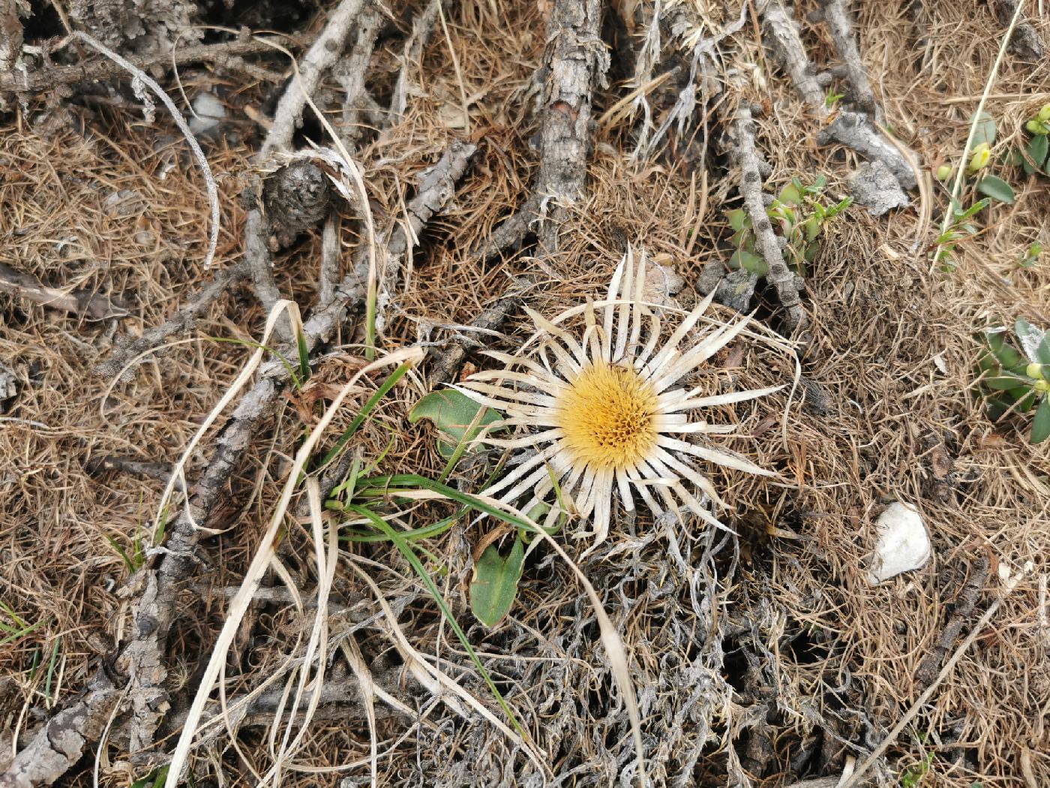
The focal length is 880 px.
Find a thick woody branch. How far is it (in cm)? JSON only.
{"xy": [763, 224], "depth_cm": 26.1}
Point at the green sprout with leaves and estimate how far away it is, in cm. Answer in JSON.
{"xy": [790, 223], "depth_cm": 26.0}
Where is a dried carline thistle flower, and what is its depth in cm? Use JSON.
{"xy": [611, 409], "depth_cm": 25.1}
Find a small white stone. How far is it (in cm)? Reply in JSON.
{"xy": [899, 543], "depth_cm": 25.5}
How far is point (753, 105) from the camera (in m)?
0.277
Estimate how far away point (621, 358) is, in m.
0.256
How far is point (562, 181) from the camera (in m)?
0.273
